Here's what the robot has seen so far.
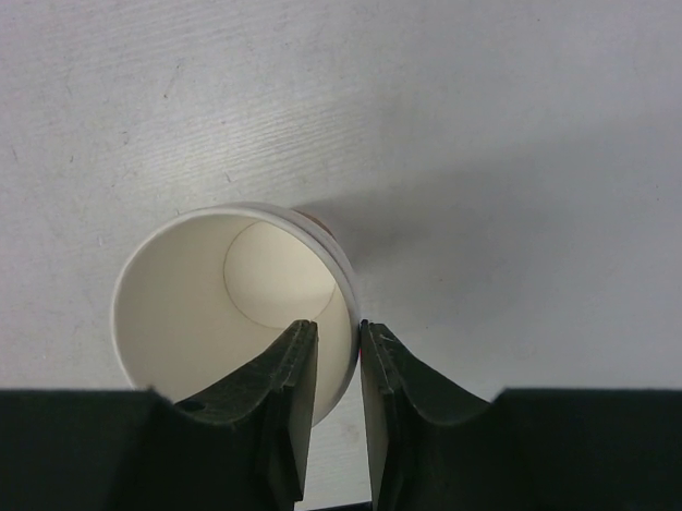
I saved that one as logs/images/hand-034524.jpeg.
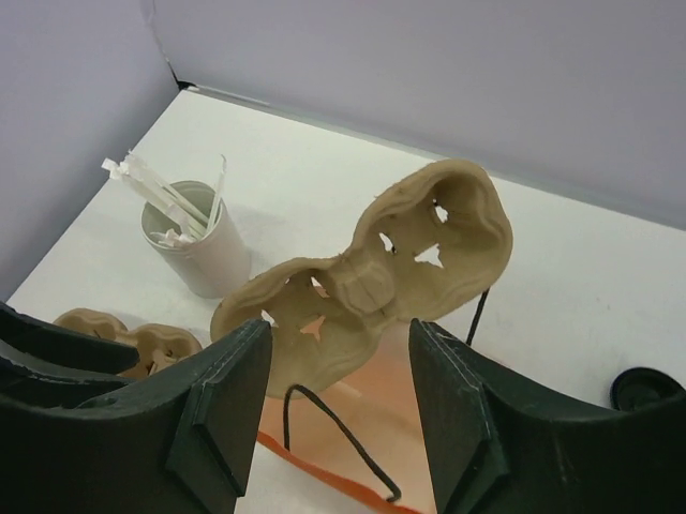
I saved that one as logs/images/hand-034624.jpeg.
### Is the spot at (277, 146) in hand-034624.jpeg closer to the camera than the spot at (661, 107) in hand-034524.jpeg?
no

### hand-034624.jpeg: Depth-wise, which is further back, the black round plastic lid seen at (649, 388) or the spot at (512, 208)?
the spot at (512, 208)

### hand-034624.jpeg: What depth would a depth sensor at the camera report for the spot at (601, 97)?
55.7 cm

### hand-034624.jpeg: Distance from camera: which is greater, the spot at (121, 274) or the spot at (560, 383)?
the spot at (121, 274)

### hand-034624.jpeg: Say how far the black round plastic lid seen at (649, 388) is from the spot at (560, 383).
9.9 cm

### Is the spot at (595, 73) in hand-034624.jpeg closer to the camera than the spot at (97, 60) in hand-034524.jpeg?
no

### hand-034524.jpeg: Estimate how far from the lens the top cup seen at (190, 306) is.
19.1 cm

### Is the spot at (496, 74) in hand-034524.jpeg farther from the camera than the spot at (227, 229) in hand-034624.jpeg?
no

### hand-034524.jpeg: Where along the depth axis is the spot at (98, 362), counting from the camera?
28.5 cm

